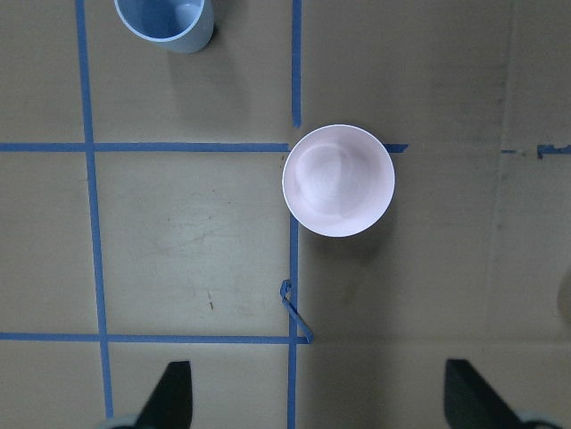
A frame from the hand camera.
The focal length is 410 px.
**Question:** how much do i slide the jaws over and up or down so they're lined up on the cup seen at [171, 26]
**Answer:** 14.1 cm to the left, 23.5 cm up

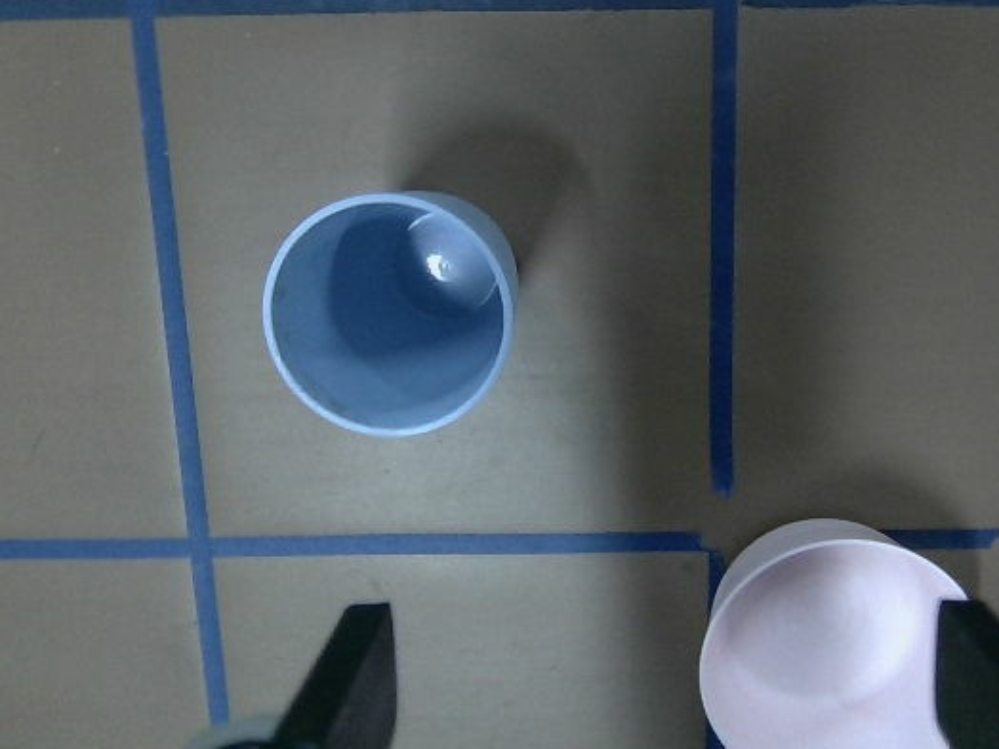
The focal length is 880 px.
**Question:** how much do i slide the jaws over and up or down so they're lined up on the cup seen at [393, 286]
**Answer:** 10.1 cm to the left, 3.7 cm up

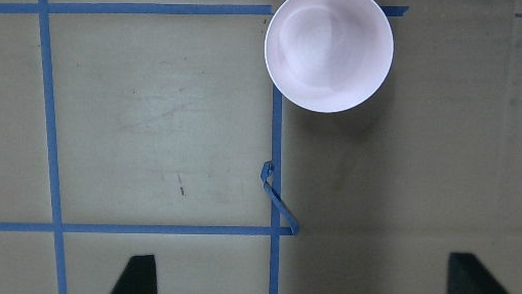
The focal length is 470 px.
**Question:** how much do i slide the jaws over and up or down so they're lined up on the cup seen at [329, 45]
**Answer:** 5.0 cm to the right, 6.6 cm up

